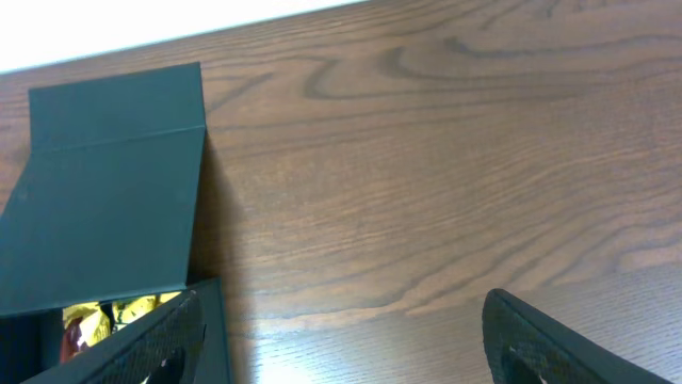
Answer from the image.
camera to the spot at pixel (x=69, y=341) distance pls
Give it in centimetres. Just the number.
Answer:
32.9
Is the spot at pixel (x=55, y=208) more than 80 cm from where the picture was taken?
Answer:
No
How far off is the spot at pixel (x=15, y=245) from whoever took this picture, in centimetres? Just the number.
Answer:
32.1
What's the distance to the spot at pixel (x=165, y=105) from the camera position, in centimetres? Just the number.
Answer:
38.9
